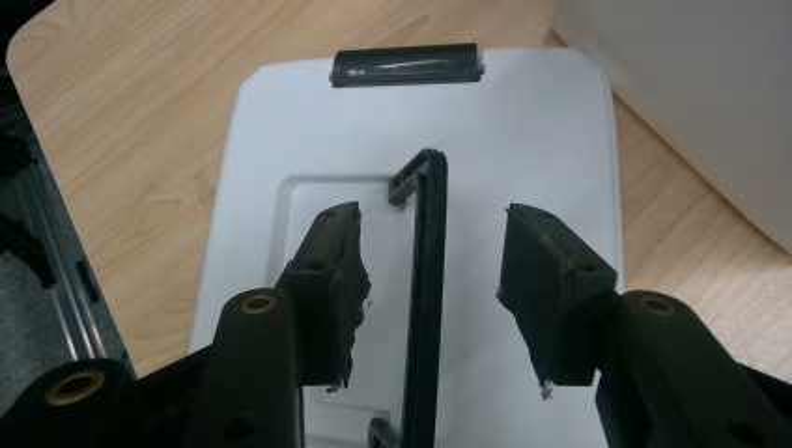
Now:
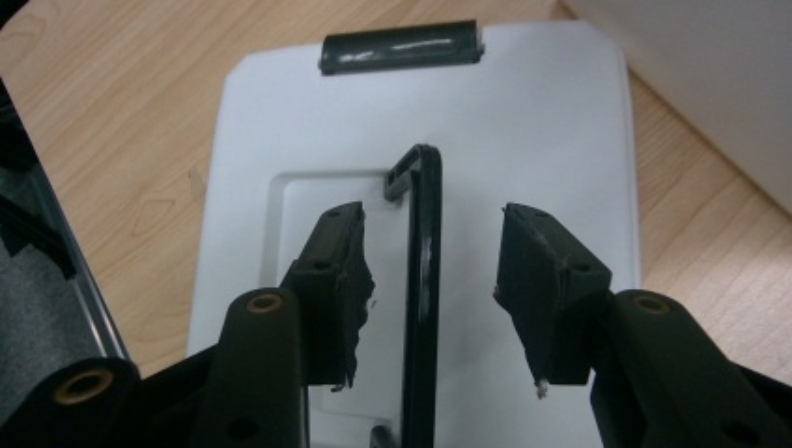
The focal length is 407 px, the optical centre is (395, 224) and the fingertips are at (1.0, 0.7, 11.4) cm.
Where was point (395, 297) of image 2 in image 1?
[398, 296]
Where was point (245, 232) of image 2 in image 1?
[251, 233]
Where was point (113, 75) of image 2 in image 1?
[125, 81]
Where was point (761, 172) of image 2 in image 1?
[731, 188]
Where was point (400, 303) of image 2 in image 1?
[404, 301]
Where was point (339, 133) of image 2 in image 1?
[346, 141]
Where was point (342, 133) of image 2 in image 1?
[350, 141]
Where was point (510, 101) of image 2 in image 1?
[507, 117]
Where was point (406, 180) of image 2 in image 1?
[412, 182]
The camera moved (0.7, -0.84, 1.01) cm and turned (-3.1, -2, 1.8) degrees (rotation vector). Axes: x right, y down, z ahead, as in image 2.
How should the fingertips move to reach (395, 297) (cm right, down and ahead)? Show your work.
Same point in image 1: (398, 296)
Lens distortion: small
Without the rotation = (398, 296) rotated by (3.1, 2, -1.8) degrees = (414, 273)
Parallax in y = 273 − 297 = -24 px
Pixels from centre = 273 − 224 = 49 px
Depth = (focal length × move down − pixels from centre × move ahead) ÷ parallax = (407 × (-0.84) − 49 × 1.01) ÷ (-24) = (-341.88 − 49.49) ÷ (-24) = -391.37 ÷ (-24) = 16.3 cm
Right of the camera = (x − centre x) × depth ÷ focal length = (395 − 395) × 16.3 ÷ 407 = 0.0 cm
Down from the camera = (y − centre y) × depth ÷ focal length = (297 − 224) × 16.3 ÷ 407 = 2.9 cm
From the fingertips = (right, down, depth) − fingertips = (0.0, 2.9, 16.3) − (1.0, 0.7, 11.4) = (-1.0, 2.2, 4.9) cm
Is that point where the fingertips would close? no
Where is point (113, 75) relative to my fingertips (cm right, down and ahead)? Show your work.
Same point in image 1: (125, 81)
Lens distortion: small
Without the rotation = (125, 81) rotated by (3.1, 2, -1.8) degrees = (135, 68)
Parallax in x = 135 − 113 = 22 px
Pixels from centre = 135 − 395 = -260 px
Depth = (focal length × move right − pixels from centre × move ahead) ÷ parallax = (407 × 0.7 − (-260) × 1.01) ÷ 22 = (284.9 − (-262.6)) ÷ 22 = 547.5 ÷ 22 = 24.9 cm
Right of the camera ≈ -17.5 cm
Down from the camera ≈ -9.2 cm
From the fingertips = (right, down, depth) − fingertips = (-17.5, -9.2, 24.9) − (1.0, 0.7, 11.4) = (-18.5, -9.9, 13.5) cm
Is that point where the fingertips would close? no
